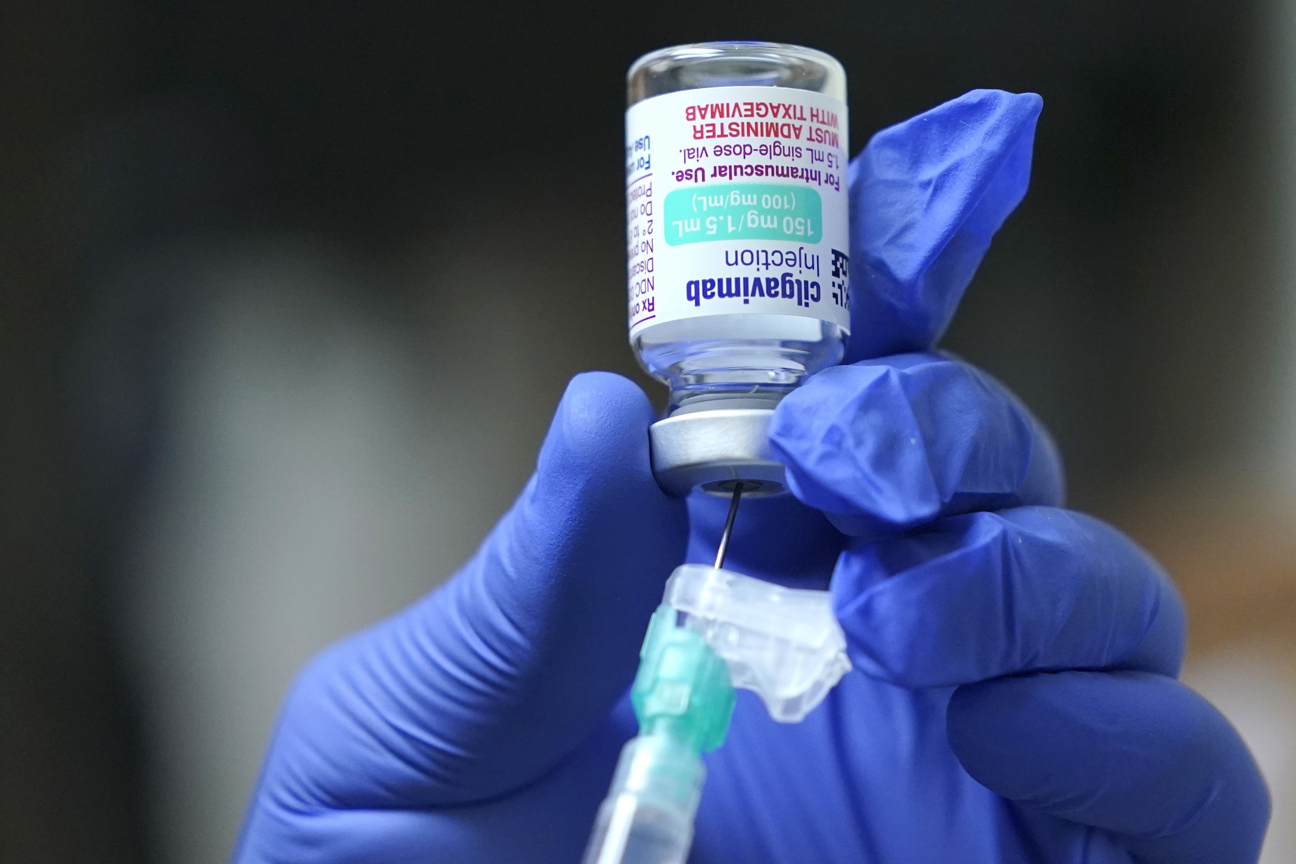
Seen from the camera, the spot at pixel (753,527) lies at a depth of eighteen centimetres.
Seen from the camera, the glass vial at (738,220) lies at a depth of fourteen centimetres.
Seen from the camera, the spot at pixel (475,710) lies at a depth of sixteen centimetres.
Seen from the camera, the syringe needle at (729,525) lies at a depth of fourteen centimetres.
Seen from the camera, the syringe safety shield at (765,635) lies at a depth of thirteen centimetres.
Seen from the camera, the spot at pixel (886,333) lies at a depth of sixteen centimetres.
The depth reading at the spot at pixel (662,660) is twelve centimetres.
